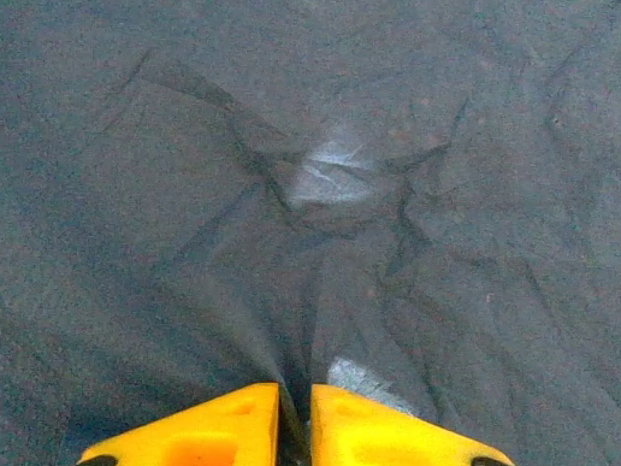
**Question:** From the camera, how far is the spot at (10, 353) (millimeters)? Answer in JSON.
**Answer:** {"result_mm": 91}

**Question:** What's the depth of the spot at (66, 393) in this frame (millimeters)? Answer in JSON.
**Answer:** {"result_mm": 92}

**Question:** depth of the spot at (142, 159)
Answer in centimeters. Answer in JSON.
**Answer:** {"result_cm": 9.8}

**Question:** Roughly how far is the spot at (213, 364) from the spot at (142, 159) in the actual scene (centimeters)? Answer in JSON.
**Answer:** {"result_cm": 4.5}

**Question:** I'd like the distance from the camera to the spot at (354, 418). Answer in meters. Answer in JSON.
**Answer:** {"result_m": 0.076}

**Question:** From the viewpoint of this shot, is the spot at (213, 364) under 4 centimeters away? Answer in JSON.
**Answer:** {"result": false}

